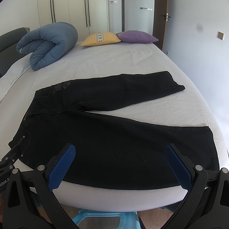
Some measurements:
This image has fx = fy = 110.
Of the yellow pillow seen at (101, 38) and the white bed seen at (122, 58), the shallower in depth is the white bed.
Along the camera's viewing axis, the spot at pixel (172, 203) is 8 in out.
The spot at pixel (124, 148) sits 12 in from the camera.
